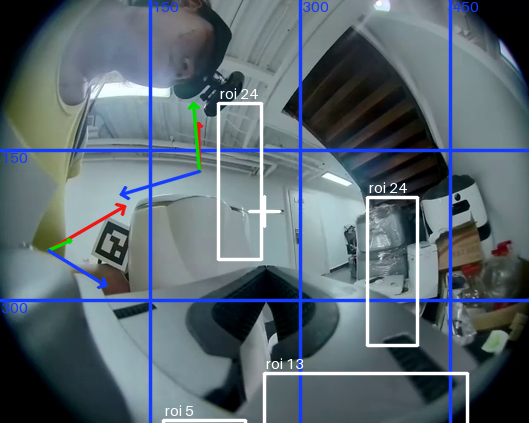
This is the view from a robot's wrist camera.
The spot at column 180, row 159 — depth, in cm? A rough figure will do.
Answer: roughly 185cm
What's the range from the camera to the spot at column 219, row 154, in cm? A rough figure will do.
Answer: roughly 195cm
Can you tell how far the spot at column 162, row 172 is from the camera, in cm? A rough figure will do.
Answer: roughly 177cm
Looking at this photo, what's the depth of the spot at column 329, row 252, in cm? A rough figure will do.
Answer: roughly 299cm
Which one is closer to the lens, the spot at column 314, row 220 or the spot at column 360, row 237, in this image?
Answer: the spot at column 360, row 237
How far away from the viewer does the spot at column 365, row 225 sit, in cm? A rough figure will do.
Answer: roughly 114cm
